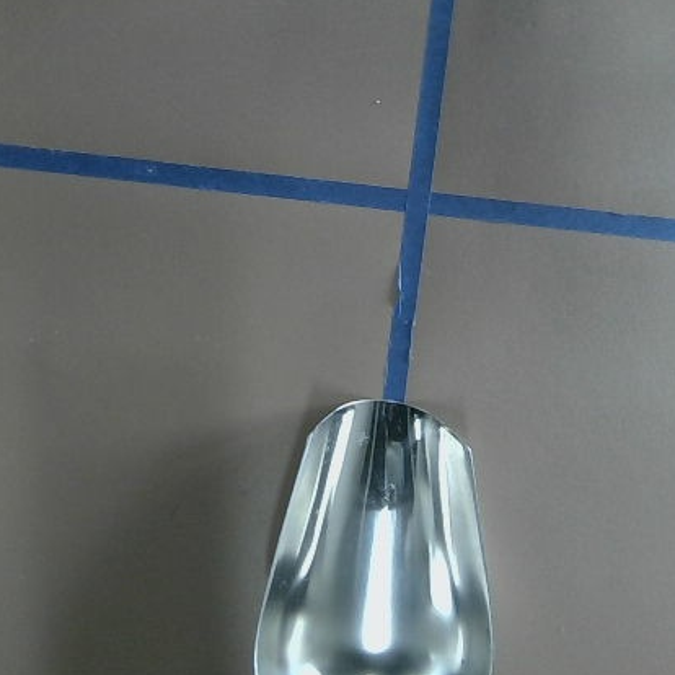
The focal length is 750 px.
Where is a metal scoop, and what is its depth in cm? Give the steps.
Pixel: (374, 615)
Opposite edges: (276, 555), (481, 555)
Apparent span = 481 - 276 = 205 px
Physical span ~ 8.9 cm
Distance = focal length * physical span / apparent span = 750 * 8.9 / 205 = 32.6 cm
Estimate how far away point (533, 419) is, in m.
0.34
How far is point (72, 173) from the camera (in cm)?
33.1
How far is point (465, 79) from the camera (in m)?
0.33
